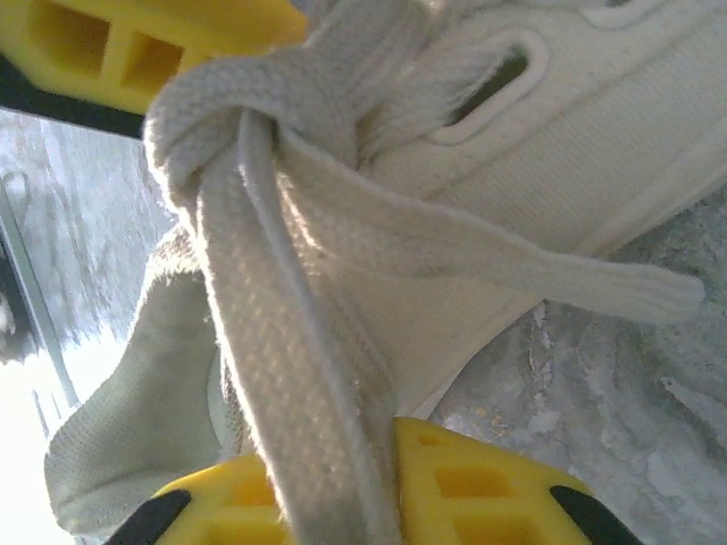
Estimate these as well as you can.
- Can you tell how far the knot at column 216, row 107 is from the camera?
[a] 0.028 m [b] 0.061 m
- b
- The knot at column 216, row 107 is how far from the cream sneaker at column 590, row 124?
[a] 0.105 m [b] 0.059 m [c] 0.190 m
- b
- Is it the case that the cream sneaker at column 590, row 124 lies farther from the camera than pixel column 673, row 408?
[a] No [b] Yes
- a
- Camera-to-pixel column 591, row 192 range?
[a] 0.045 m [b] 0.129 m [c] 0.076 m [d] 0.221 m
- c
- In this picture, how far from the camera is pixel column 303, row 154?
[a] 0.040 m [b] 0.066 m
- b
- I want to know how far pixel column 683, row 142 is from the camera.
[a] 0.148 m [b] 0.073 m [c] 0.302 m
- b
